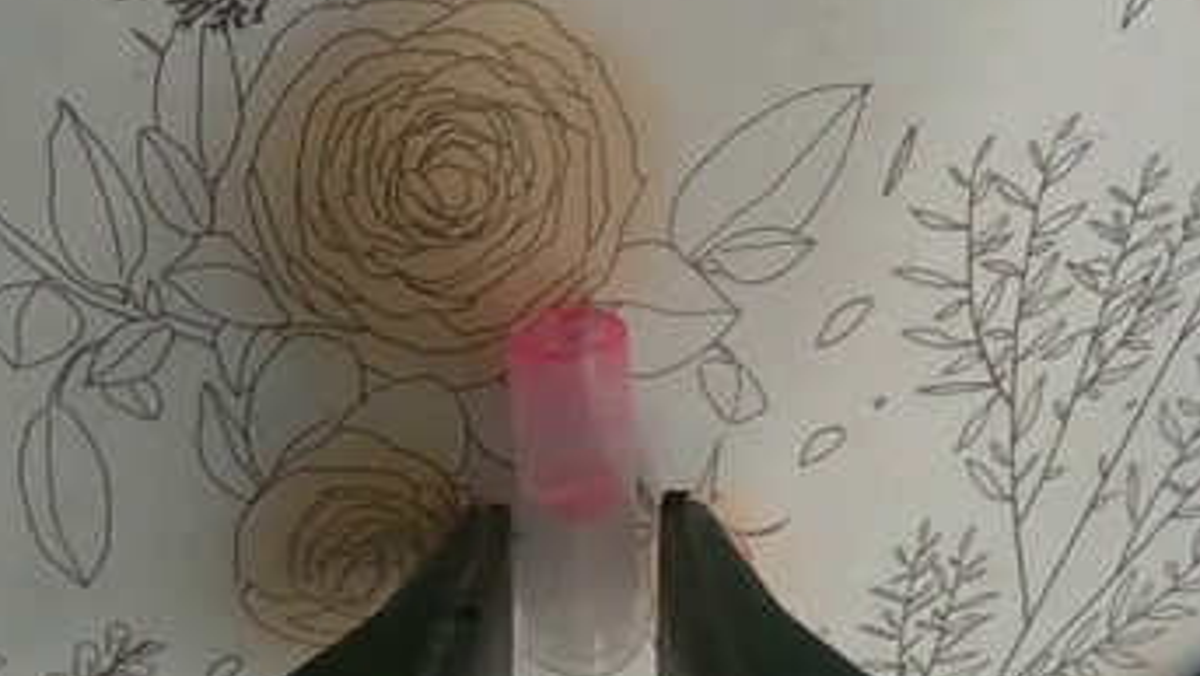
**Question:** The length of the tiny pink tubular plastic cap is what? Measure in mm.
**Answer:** I make the tiny pink tubular plastic cap about 23 millimeters.

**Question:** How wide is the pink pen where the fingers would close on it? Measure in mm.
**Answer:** 13 millimeters, roughly.

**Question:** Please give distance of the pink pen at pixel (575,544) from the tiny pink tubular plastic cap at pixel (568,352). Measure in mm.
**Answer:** Approximately 24 millimeters.

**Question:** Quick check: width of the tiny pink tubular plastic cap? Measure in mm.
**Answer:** I'd say 13 millimeters.

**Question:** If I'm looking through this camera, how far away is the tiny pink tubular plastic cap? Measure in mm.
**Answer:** Looks like 141 millimeters.

